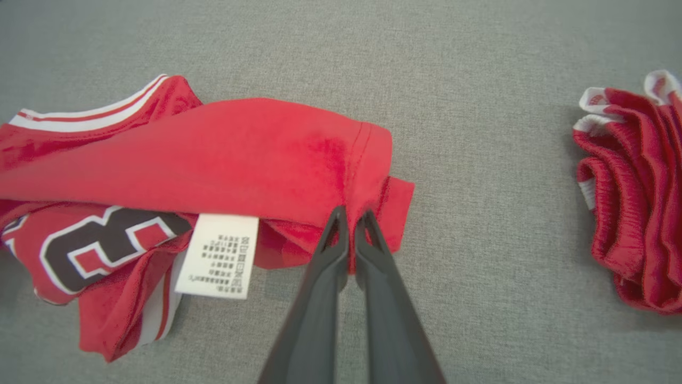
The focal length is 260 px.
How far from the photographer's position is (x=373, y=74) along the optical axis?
0.220 metres

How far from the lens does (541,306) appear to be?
0.159m

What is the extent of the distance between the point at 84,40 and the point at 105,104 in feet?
0.371

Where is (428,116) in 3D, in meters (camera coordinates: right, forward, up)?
(0.068, 0.203, 0.058)

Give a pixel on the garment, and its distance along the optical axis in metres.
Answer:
(240, 159), 0.129 metres

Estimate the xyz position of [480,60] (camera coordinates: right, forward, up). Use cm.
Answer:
(11.9, 22.2, 11.2)

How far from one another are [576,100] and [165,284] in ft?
1.058

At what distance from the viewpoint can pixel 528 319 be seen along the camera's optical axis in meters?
0.157

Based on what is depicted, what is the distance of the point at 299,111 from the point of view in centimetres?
14.4

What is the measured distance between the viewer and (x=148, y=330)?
14.8 centimetres

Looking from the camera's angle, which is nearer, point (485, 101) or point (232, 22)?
point (485, 101)

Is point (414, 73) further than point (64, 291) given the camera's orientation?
Yes

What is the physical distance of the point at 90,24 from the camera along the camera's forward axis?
27.7 centimetres

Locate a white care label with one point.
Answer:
(219, 255)

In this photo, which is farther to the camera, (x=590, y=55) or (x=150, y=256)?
(x=590, y=55)

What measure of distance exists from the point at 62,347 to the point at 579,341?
1.130 ft

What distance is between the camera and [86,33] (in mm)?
270

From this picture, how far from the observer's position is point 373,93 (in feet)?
0.698

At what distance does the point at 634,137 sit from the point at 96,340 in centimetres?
31.9
